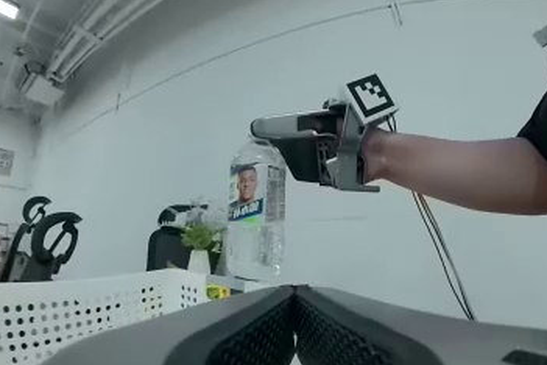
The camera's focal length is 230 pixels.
is the bottle located at column 257, row 214 thinner than 30 mm across -> nope
Quick one: depth of the bottle located at column 257, row 214? -> about 270 mm
What is the length of the bottle located at column 257, row 214 at its widest or tallest, whichever is longer? -> about 171 mm
